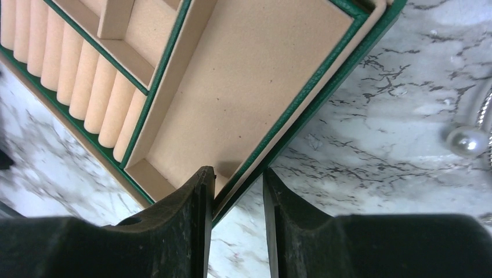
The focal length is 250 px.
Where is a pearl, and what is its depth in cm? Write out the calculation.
Position in the image: (467, 140)
Endpoints: (467, 125), (467, 157)
Apparent span = 157 - 125 = 32 px
Real span: about 1.6 cm
Depth = focal length * real span / apparent span = 250 * 1.6 / 32 = 12.5 cm
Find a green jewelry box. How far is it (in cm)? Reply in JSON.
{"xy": [253, 63], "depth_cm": 12.5}
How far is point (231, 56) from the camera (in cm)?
12.8
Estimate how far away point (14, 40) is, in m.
0.178
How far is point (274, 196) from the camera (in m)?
0.098
